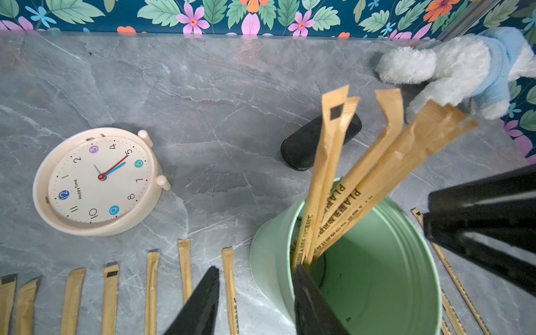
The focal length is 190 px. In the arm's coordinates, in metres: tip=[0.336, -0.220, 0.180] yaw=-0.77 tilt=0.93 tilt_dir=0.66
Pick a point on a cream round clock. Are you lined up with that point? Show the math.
Cream round clock: at (98, 179)
Going straight down, the gripper lands at: (236, 268)
Error right in the picture ~ -0.171 m
Error up in the picture ~ 0.090 m
Picture right, in the arm's axes = (cos(yaw), sin(yaw)) = (cos(-0.77), sin(-0.77)) = (0.718, -0.696)
Picture up, in the arm's axes = (-sin(yaw), cos(yaw)) = (0.696, 0.718)
Move = error right * picture right + error up * picture up = -0.171 * (0.718, -0.696) + 0.090 * (0.696, 0.718) = (-0.060, 0.184) m
Goal = tip + move = (0.336, -0.220) + (-0.060, 0.184) = (0.276, -0.036) m
Distance to move = sqrt((-0.060)**2 + 0.184**2) = 0.194 m
Lined up (within 0.02 m)? 0.194 >= 0.02, so no
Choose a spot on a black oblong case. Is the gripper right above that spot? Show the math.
Black oblong case: at (308, 141)
Going straight down, the gripper lands at: (236, 268)
Error right in the picture ~ 0.099 m
Error up in the picture ~ 0.165 m
Picture right, in the arm's axes = (cos(yaw), sin(yaw)) = (cos(-0.77), sin(-0.77)) = (0.718, -0.696)
Picture up, in the arm's axes = (-sin(yaw), cos(yaw)) = (0.696, 0.718)
Move = error right * picture right + error up * picture up = 0.099 * (0.718, -0.696) + 0.165 * (0.696, 0.718) = (0.186, 0.050) m
Goal = tip + move = (0.336, -0.220) + (0.186, 0.050) = (0.522, -0.170) m
Distance to move = sqrt(0.186**2 + 0.050**2) = 0.193 m
Lined up (within 0.02 m)? 0.193 >= 0.02, so no
